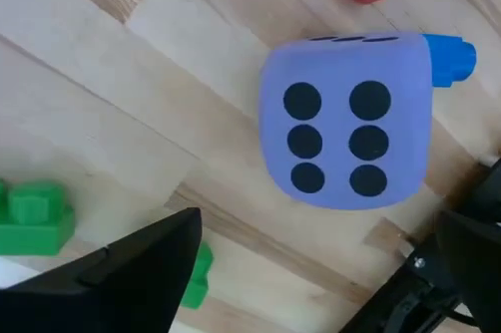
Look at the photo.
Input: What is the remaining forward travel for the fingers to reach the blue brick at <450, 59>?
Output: Estimated 12.3 centimeters.
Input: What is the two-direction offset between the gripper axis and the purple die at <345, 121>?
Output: It's 1.3 centimeters right and 2.5 centimeters up.
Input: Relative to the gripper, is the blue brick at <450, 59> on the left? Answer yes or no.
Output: No.
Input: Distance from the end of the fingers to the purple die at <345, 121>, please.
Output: roughly 5.2 centimeters
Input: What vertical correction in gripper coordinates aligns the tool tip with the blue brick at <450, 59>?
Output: It's 4.8 centimeters up.
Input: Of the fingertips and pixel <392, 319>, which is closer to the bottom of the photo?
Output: Pixel <392, 319> is closer to the bottom edge than the fingertips.
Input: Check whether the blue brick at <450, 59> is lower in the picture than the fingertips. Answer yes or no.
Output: No.
